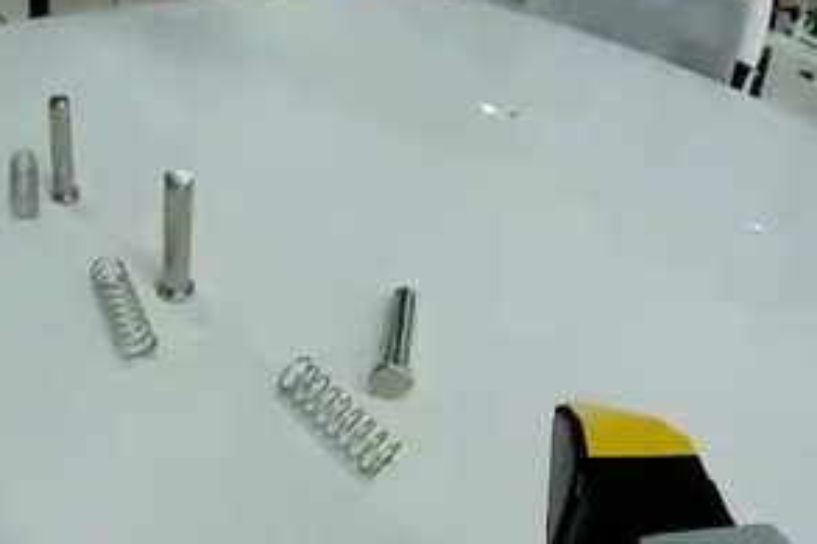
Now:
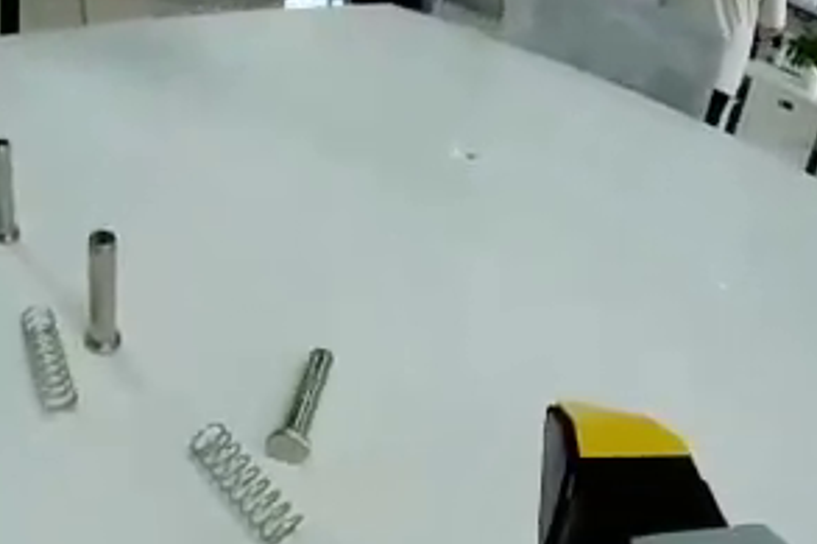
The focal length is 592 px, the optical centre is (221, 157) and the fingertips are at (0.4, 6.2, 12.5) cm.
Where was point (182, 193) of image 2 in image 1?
[238, 151]
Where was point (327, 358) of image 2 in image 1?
[410, 296]
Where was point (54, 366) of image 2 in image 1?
[129, 314]
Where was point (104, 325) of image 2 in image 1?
[178, 272]
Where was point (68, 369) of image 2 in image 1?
[144, 316]
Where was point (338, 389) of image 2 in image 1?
[420, 325]
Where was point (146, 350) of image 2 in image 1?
[221, 296]
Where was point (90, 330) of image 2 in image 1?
[163, 279]
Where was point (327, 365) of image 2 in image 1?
[411, 302]
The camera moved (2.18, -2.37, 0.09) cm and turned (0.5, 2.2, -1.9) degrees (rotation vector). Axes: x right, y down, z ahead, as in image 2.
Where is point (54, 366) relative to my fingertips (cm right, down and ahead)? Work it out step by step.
In image 1: (129, 314)
Lens distortion: too large to triangulate
Depth by eye ≈ 23.5 cm
Right of the camera ≈ -7.1 cm
Down from the camera ≈ 9.0 cm
From the fingertips = (right, down, depth) - fingertips = (-7.1, 9.0, 23.5) - (0.4, 6.2, 12.5) = (-7.5, 2.8, 11.0) cm
Between the fingers? no
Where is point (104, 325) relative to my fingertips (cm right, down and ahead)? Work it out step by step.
In image 1: (178, 272)
Lens distortion: too large to triangulate
Depth by eye ≈ 24.7 cm
Right of the camera ≈ -5.1 cm
Down from the camera ≈ 7.3 cm
From the fingertips = (right, down, depth) - fingertips = (-5.1, 7.3, 24.7) - (0.4, 6.2, 12.5) = (-5.5, 1.1, 12.2) cm
Between the fingers? no
